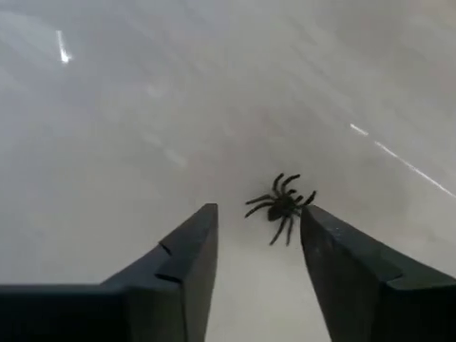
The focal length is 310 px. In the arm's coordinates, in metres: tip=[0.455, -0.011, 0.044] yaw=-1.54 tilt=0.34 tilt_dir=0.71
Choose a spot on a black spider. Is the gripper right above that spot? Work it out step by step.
Black spider: pixel (287, 207)
Where the gripper would land: (279, 201)
Offset right in the image ≈ 0.004 m
Offset up in the image ≈ -0.003 m
Image right, in the arm's axes = (cos(yaw), sin(yaw)) = (cos(-1.54), sin(-1.54)) = (0.031, -1.000)
Image up, in the arm's axes = (-sin(yaw), cos(yaw)) = (1.000, 0.031)
Move = offset right × image right + offset up × image up = 0.004 × (0.031, -1.000) + (-0.003) × (1.000, 0.031) = (-0.003, -0.004) m
Target = tip + move = (0.455, -0.011) + (-0.003, -0.004) = (0.452, -0.015) m
Distance to move = √((-0.003)² + (-0.004)²) = 0.005 m
Lined up (within 0.02 m)? 0.005 < 0.02, so yes
